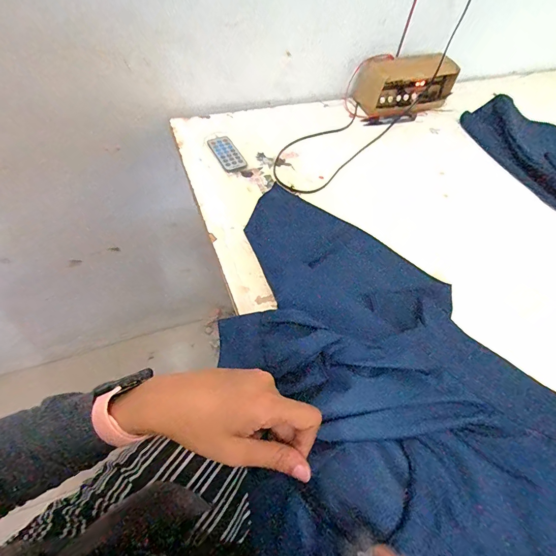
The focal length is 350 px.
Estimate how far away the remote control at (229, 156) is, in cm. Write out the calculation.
Edges: (215, 137), (239, 171)
Physical size parallel to the image plane: about 7.1 cm
Size in pixels = sqrt((239 - 215)^2 + (171 - 137)^2) = 42 px
Distance from the camera = focal length * physical size / size in pixels = 350 * 7.1 / 42 = 59.2 cm
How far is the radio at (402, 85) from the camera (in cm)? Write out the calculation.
Edges: (349, 88), (455, 82)
Physical size parallel to the image plane: about 21.0 cm
Size in pixels = sqrt((455 - 349)^2 + (88 - 82)^2) = 106 px
Distance from the camera = focal length * physical size / size in pixels = 350 * 21.0 / 106 = 69.3 cm
